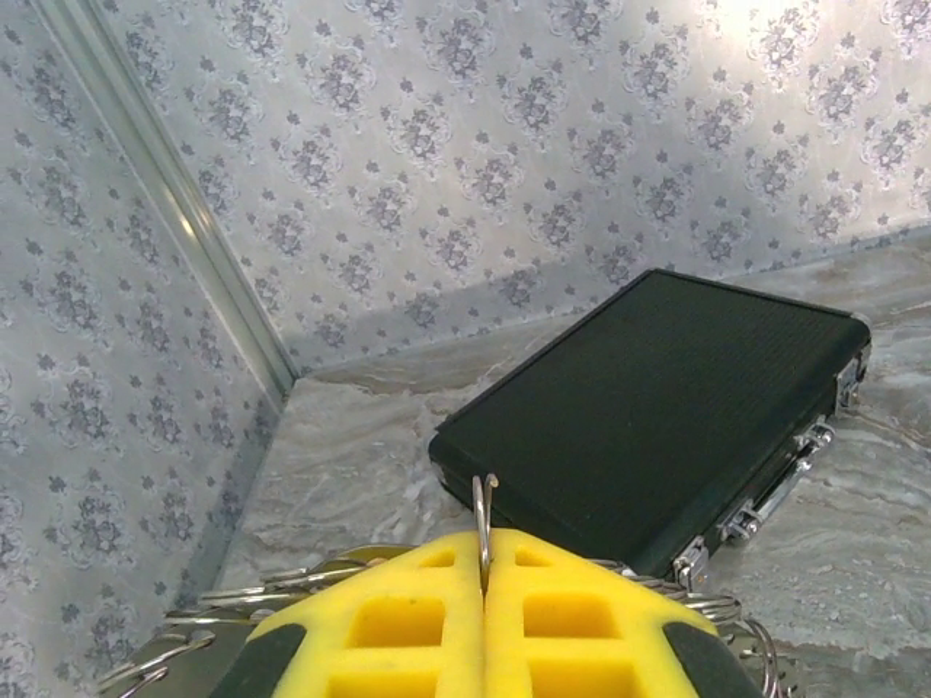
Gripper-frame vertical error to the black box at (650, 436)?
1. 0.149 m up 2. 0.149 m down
2. 0.149 m down
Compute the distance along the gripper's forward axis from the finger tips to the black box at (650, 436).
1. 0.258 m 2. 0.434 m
1. 0.258 m
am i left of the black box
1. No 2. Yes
2. Yes
